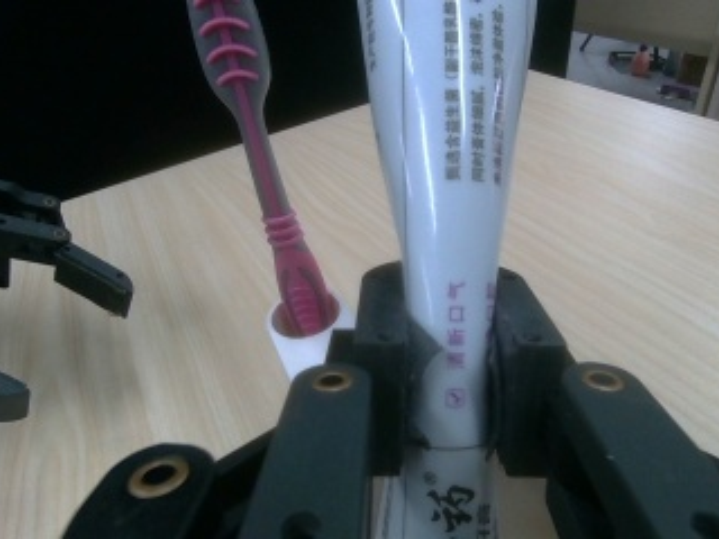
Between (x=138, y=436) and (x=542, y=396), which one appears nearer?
(x=542, y=396)

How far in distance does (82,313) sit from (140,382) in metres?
0.086

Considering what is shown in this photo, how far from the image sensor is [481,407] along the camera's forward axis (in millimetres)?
81

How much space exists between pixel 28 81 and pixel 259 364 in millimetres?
500

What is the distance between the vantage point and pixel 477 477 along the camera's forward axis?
80mm

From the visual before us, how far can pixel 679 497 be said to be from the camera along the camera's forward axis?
0.047 m

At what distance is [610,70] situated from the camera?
6.824 feet

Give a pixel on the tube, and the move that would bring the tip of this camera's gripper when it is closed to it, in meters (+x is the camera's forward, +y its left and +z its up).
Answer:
(452, 225), offset (-0.028, 0.000, 0.014)

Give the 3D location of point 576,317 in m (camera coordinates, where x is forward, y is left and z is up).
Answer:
(0.249, -0.114, -0.025)

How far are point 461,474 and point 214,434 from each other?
17.7 cm

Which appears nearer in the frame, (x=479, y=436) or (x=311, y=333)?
(x=479, y=436)

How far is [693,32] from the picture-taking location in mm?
1333

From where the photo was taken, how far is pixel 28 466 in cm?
23.5

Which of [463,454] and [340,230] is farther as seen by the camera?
[340,230]

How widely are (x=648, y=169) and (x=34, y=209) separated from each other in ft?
1.292

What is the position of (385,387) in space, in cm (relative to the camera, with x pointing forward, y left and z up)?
(7.4, -0.4, -1.8)

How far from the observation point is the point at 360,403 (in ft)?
0.209

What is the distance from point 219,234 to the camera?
1.207 ft
